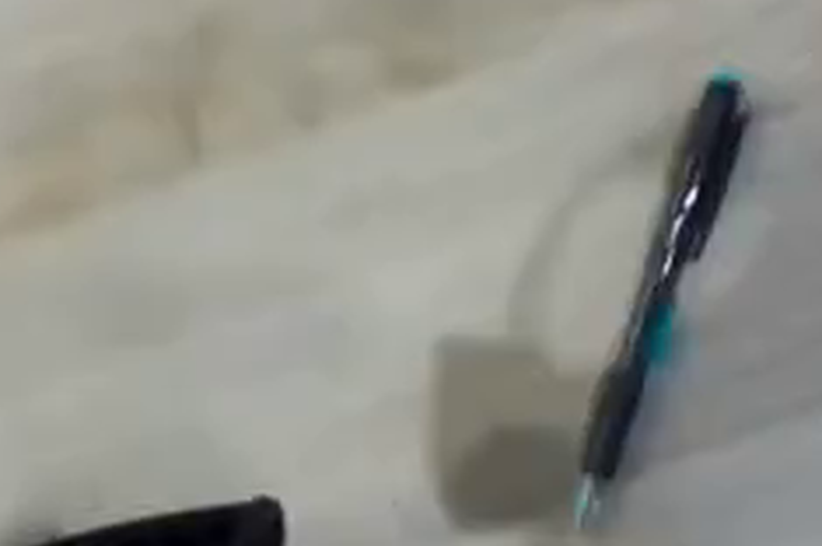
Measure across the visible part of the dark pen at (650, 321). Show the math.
Physical size ≈ 14.4 cm
Opposite edges: (583, 521), (733, 77)
Apparent size = sqrt((733 - 583)^2 + (521 - 77)^2) = 469 px
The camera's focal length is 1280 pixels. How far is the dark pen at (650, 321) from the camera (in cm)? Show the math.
Depth = focal length * physical size / apparent size = 1280 * 14.4 / 469 = 39.3 cm
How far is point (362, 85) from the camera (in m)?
0.400
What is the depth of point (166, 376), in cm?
41.0
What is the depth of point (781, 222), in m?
0.396
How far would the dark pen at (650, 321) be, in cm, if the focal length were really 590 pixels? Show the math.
Depth = focal length * physical size / apparent size = 590 * 14.4 / 469 = 18.1 cm
